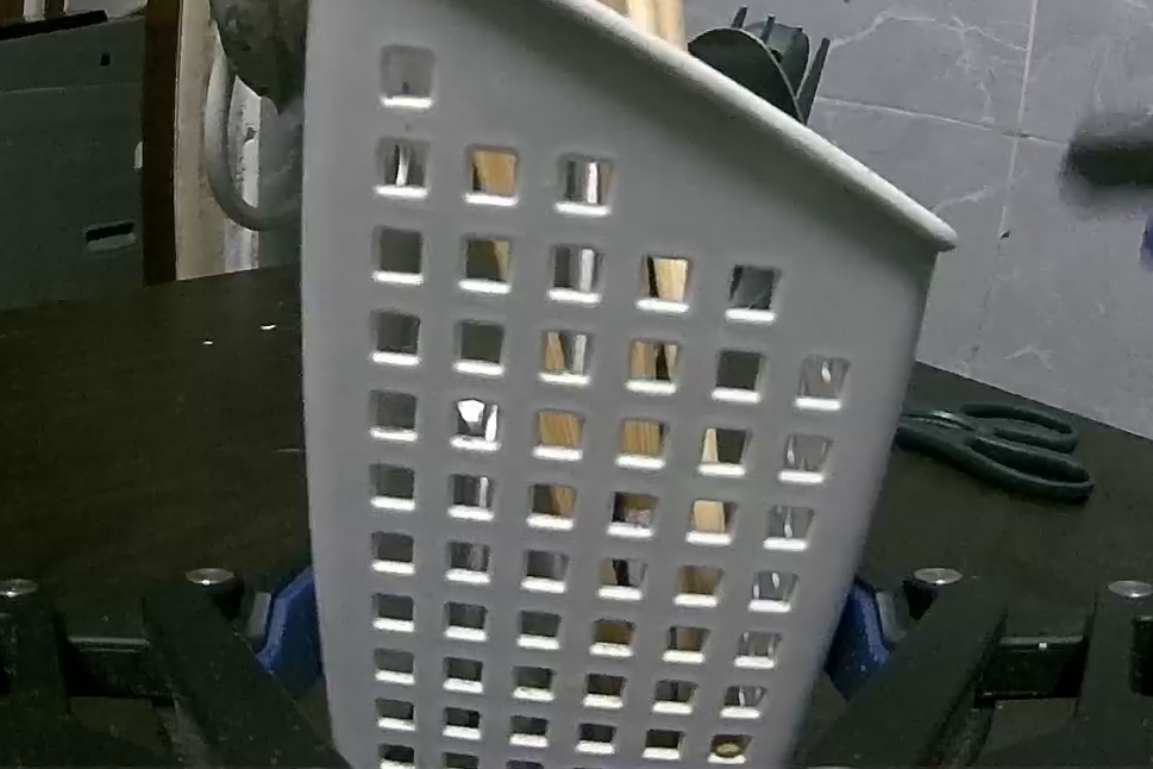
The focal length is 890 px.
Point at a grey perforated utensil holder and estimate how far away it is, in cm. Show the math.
Location: (613, 319)
Opposite edges: (303, 325), (916, 336)
Apparent size = sqrt((916 - 303)^2 + (336 - 325)^2) = 613 px
Actual size: about 7.1 cm
Distance = focal length * actual size / apparent size = 890 * 7.1 / 613 = 10.3 cm
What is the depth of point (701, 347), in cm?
9.8
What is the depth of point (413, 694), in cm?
11.8
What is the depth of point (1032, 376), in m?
0.457
